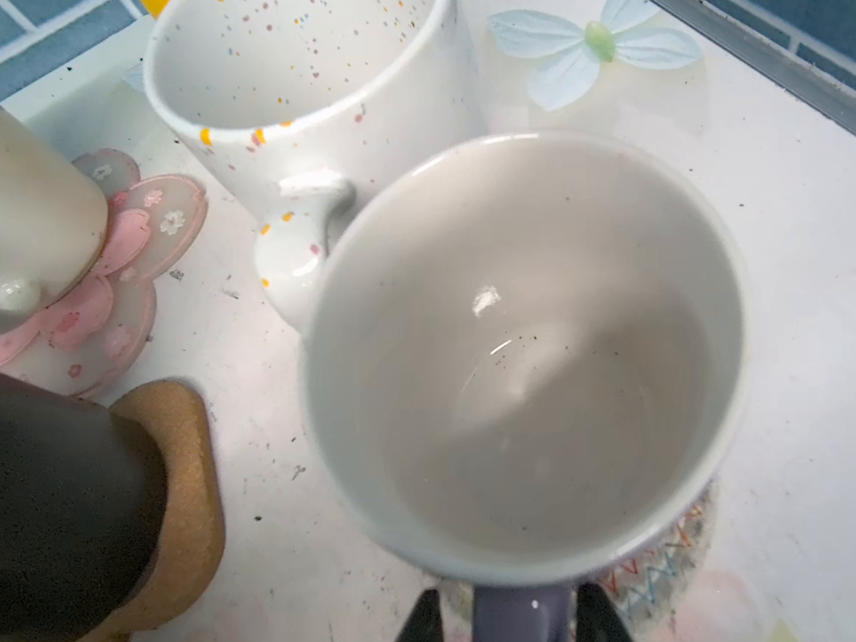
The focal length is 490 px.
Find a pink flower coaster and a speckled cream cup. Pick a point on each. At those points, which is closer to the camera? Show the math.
Pink flower coaster: at (120, 297), depth ≈ 23.7 cm
Speckled cream cup: at (310, 49), depth ≈ 18.2 cm
Compare the depths: 18.2 < 23.7
Closer to the camera: speckled cream cup
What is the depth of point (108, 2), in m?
0.365
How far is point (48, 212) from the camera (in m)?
0.222
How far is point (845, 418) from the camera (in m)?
0.161
